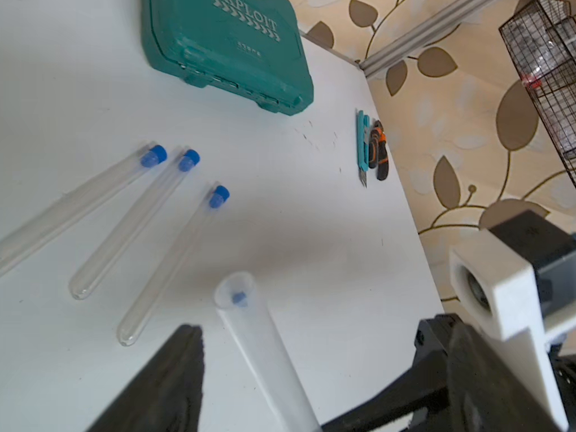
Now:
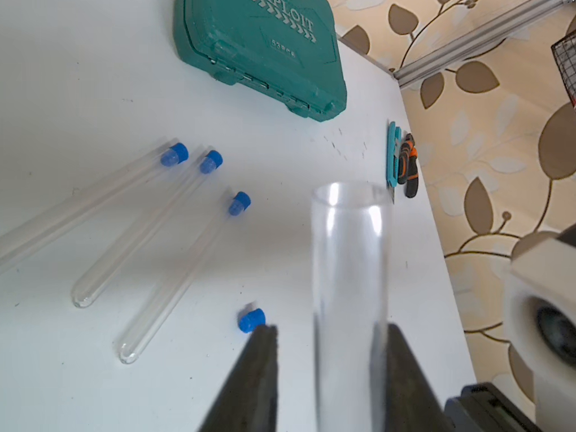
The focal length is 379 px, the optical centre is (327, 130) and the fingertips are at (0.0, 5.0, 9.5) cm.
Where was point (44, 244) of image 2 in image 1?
[40, 245]
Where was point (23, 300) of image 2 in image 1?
[26, 295]
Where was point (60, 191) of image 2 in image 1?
[50, 196]
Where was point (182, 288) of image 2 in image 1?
[172, 277]
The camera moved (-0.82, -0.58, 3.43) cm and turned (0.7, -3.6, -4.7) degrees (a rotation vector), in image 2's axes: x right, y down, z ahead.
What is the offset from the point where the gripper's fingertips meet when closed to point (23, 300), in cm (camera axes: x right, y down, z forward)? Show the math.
Same point in image 1: (26, 295)
Lens distortion: small
With the camera's turn undone = (26, 295) rotated by (-0.7, 3.6, 4.7) degrees = (50, 269)
Shift in y = 269 - 300 = -31 px
Pixels from centre = 269 - 130 = 139 px
Depth = (focal length · move down - pixels from centre · move ahead) / shift = (379 · (-0.58) - 139 · 3.43) / (-31) = (-219.82 - 476.77) / (-31) = -696.59 / (-31) = 22.5 cm
Right of the camera ≈ -18.1 cm
Down from the camera ≈ 9.5 cm
Offset = (right, down, depth) - fingertips = (-18.1, 9.5, 22.5) - (0.0, 5.0, 9.5) = (-18.1, 4.5, 13.0) cm
Would closing now pinch that exact spot? no
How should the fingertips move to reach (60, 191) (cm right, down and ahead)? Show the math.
Same point in image 1: (50, 196)
Lens distortion: small
With the camera's turn undone = (50, 196) rotated by (-0.7, 3.6, 4.7) degrees = (80, 177)
Shift in x = 80 - 60 = 20 px
Pixels from centre = 80 - 327 = -247 px
Depth = (focal length · move right - pixels from centre · move ahead) / shift = (379 · (-0.82) - (-247) · 3.43) / 20 = (-310.78 - (-847.21)) / 20 = 536.43 / 20 = 26.8 cm
Right of the camera ≈ -18.9 cm
Down from the camera ≈ 4.1 cm
Offset = (right, down, depth) - fingertips = (-18.9, 4.1, 26.8) - (0.0, 5.0, 9.5) = (-18.9, -0.9, 17.3) cm
Would closing now pinch that exact spot? no
